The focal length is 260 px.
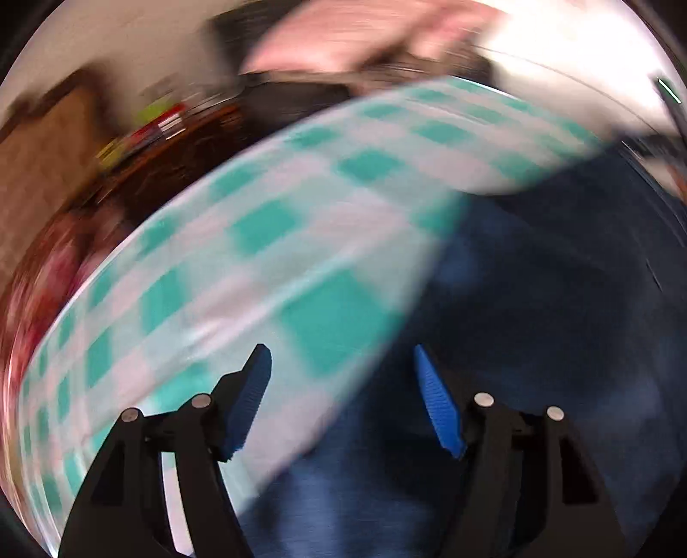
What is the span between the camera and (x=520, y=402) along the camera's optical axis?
0.095 meters

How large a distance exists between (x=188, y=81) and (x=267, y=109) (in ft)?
2.323

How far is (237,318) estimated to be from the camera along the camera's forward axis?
0.161 metres

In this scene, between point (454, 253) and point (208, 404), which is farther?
point (454, 253)

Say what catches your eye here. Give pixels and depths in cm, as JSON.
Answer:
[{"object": "checked cloth", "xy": [258, 258], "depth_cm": 18.7}, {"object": "pants", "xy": [537, 322], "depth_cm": 11.4}]

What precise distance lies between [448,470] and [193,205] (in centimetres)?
32.7

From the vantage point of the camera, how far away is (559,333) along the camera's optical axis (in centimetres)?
10.6

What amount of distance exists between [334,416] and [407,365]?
0.044 meters

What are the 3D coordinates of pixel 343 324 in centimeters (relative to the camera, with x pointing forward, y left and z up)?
(14.5, -0.1, -2.3)

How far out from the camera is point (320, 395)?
12.5 centimetres

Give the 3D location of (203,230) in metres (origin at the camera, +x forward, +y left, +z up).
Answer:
(0.226, 0.134, 0.051)

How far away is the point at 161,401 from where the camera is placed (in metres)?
0.136

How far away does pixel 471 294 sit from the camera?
0.136 metres

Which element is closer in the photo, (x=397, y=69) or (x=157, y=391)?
(x=157, y=391)

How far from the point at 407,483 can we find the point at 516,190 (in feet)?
0.729

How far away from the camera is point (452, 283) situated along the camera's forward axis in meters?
0.143

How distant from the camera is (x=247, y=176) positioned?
0.871 feet

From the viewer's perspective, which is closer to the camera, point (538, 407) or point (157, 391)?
point (538, 407)
